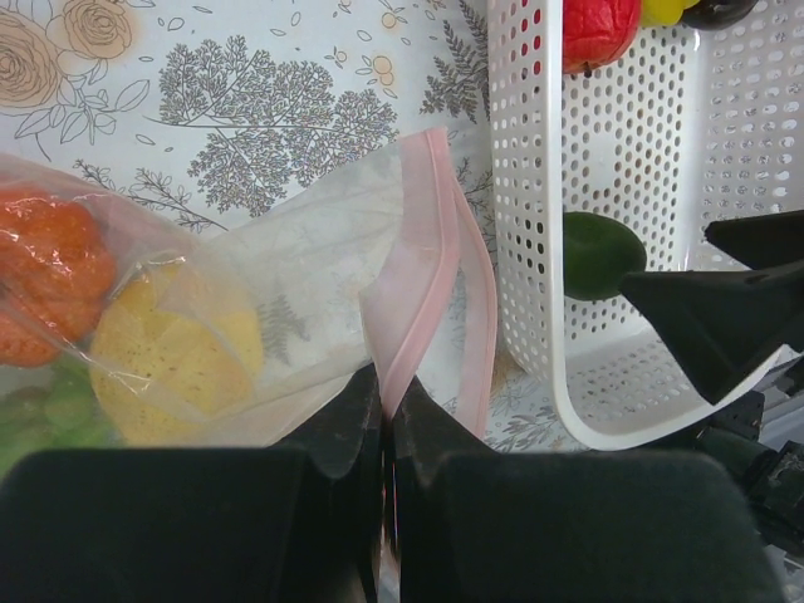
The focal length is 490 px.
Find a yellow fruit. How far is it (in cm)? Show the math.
Position in the image: (160, 357)
Opposite edges: (97, 395), (249, 305)
Apparent size = √((249 - 97)² + (395 - 305)²) = 177 px
True size ≈ 9.4 cm
Distance from the camera = focal length × true size / apparent size = 490 × 9.4 / 177 = 26.0 cm
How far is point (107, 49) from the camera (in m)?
0.226
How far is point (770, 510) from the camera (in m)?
0.406
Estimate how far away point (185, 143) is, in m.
0.249
